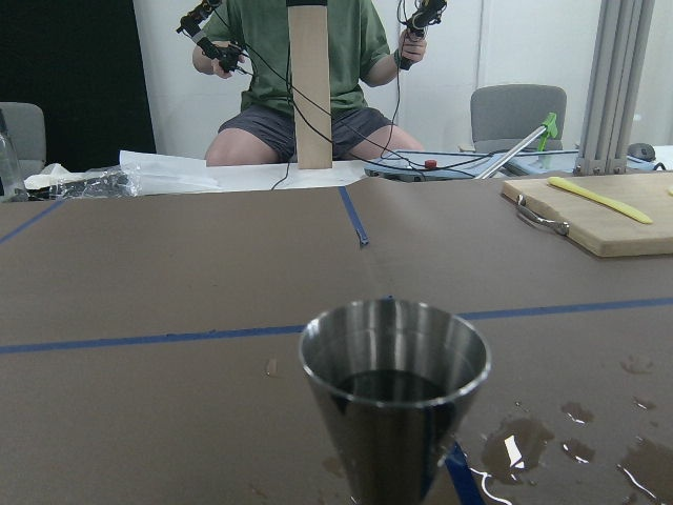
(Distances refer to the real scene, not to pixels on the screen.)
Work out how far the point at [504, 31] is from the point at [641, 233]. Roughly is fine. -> 95 inches
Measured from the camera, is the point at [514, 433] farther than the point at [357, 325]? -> Yes
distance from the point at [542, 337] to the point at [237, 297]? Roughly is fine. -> 9 inches
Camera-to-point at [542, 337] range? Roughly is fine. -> 13 inches
